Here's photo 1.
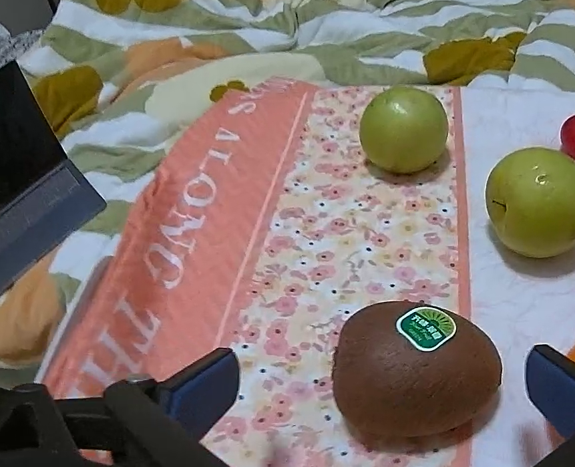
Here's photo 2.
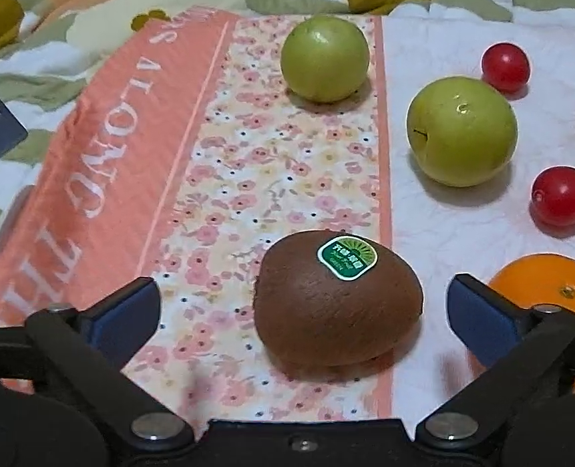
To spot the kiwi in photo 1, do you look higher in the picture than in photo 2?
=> no
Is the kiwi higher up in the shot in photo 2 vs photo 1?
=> yes
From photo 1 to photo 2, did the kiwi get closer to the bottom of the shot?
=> no
